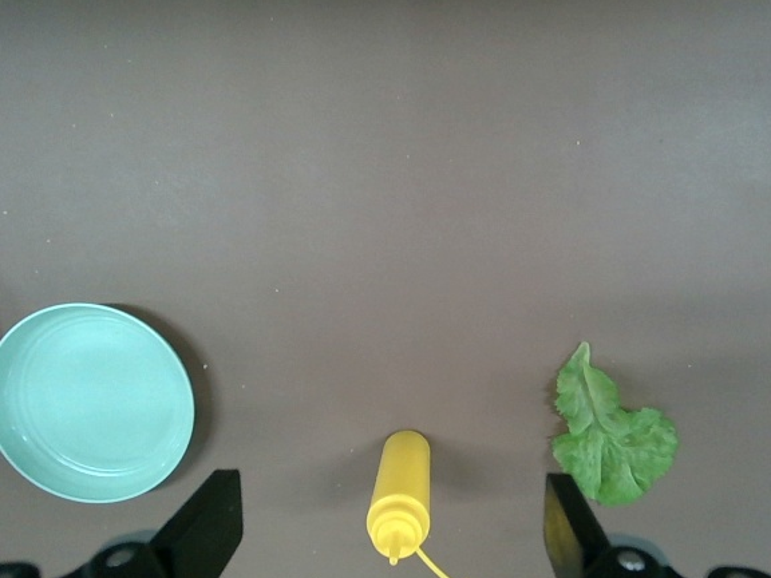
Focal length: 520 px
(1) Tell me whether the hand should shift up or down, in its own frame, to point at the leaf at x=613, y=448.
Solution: For pointing at the leaf at x=613, y=448, the required vertical shift in the gripper frame is down.
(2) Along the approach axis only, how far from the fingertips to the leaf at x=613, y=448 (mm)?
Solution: In the pointing direction, the distance still to close between the jaws and the leaf at x=613, y=448 is 333 mm.
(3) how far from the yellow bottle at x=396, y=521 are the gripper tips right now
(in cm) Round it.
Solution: From the end effector fingertips to the yellow bottle at x=396, y=521 it is 23 cm.
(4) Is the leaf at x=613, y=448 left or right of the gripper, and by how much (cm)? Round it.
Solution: The TCP must translate sideways to align with the leaf at x=613, y=448, by 19 cm to the right.
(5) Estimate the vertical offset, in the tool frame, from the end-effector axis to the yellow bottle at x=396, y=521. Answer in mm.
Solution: The gripper's vertical error to the yellow bottle at x=396, y=521, expressed in its own frame, is 126 mm down.
